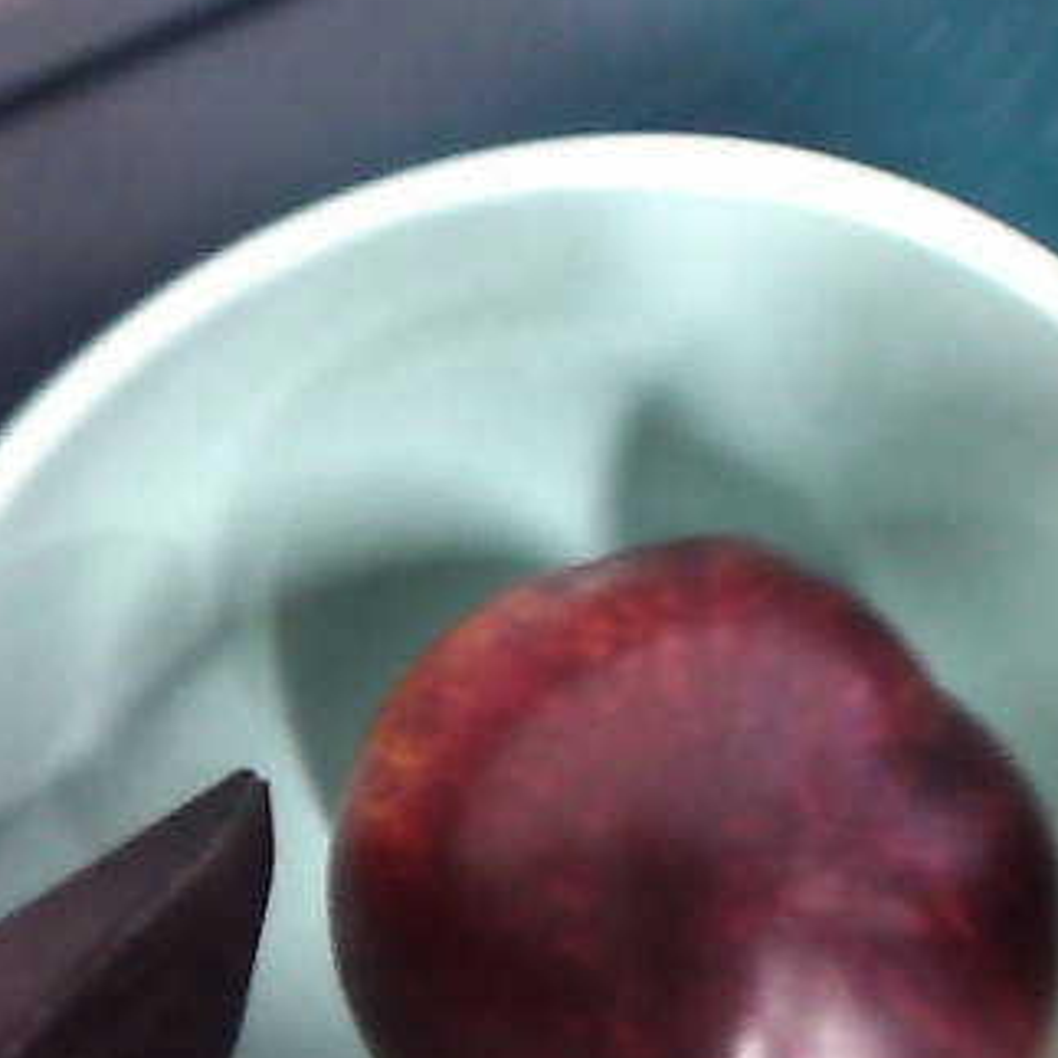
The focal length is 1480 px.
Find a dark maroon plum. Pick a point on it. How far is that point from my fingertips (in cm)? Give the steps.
Where the fingertips would meet: pixel (704, 804), depth ≈ 12.3 cm
Dark maroon plum: pixel (702, 895), depth ≈ 10.6 cm
Forward = object depth - fingertip depth = 10.6 - 12.3 = -1.7 cm
Right of the fingertips ≈ 0.0 cm
Down from the fingertips ≈ 0.2 cm
Distance = sqrt(forward^2 + right^2 + down^2) = sqrt((-1.7)^2 + 0.0^2 + 0.2^2) = 1.7 cm
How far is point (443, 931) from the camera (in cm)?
11.0
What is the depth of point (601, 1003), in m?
0.10
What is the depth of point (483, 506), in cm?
16.8
